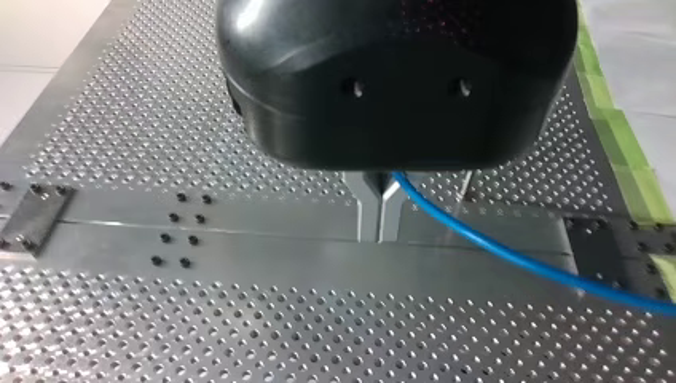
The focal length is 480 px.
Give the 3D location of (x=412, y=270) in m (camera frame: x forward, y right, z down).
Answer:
(0.517, 0.073, 0.068)

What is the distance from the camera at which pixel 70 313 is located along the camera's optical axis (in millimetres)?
475

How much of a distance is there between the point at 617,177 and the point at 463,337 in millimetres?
317

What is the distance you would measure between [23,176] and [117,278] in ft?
0.692

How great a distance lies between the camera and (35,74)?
73.3cm

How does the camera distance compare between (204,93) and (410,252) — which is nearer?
(410,252)

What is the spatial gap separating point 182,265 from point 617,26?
841mm

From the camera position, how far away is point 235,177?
1.965ft

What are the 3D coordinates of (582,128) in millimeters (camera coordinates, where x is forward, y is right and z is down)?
(673, 331, -108)

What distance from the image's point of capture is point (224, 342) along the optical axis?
464 millimetres

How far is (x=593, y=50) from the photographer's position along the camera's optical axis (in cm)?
80.3

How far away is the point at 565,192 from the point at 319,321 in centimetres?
34.2

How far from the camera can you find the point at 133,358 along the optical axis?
0.448 metres

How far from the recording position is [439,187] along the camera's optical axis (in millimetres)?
596

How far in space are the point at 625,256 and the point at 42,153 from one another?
0.707 meters

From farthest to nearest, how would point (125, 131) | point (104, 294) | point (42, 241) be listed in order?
point (125, 131)
point (42, 241)
point (104, 294)

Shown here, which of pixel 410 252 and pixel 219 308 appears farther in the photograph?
pixel 410 252

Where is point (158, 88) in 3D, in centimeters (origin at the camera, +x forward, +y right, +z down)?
(71.3, -27.1, -17.3)

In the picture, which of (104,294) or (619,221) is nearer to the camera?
(104,294)

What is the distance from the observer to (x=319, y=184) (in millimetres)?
596

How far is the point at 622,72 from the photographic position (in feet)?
2.530

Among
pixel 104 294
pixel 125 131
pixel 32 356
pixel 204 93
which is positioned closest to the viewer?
pixel 32 356

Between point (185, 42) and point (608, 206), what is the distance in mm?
668
